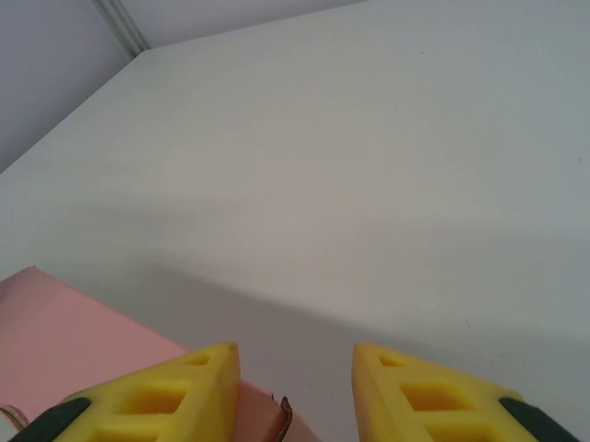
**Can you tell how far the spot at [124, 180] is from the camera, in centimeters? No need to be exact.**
Around 41 cm

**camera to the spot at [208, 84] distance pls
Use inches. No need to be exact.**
Around 20 in

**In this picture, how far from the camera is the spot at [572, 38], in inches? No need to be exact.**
Around 12 in

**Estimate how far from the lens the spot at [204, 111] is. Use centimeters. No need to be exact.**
Around 45 cm

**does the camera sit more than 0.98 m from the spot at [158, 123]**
No

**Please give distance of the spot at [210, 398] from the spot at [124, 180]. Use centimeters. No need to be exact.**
Around 39 cm

